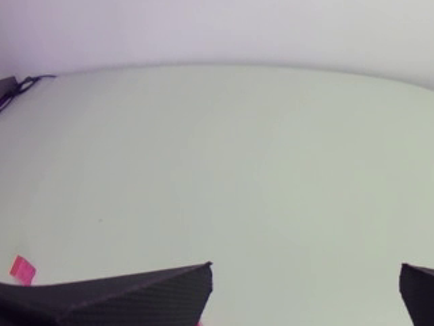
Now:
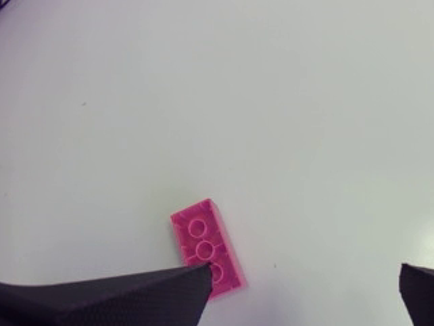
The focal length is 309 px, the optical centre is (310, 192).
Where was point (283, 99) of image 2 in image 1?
[246, 241]
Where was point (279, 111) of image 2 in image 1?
[243, 250]
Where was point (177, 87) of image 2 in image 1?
[173, 223]
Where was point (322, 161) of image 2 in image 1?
[269, 285]
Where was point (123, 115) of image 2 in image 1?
[132, 237]
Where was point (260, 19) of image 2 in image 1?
[234, 177]
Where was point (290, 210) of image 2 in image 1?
[246, 316]
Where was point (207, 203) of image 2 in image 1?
hidden
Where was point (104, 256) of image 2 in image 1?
out of view
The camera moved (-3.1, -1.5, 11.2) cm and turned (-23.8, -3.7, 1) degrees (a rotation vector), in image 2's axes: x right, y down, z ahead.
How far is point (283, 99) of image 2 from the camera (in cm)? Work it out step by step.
Same point in image 1: (246, 241)
Lens distortion: small
Corrected for the turn = (246, 241) rotated by (23.8, 3.7, -1) degrees = (265, 112)
Shift in x = 265 - 283 = -18 px
Pixels from centre = 265 - 310 = -45 px
Depth = (focal length * move right - pixels from centre * move ahead) / shift = (309 * (-3.1) - (-45) * 11.2) / (-18) = (-957.9 - (-504)) / (-18) = -453.9 / (-18) = 25.2 cm
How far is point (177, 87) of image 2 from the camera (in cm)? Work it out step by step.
Same point in image 1: (173, 223)
Lens distortion: too large to triangulate
Depth by eye: about 25.4 cm
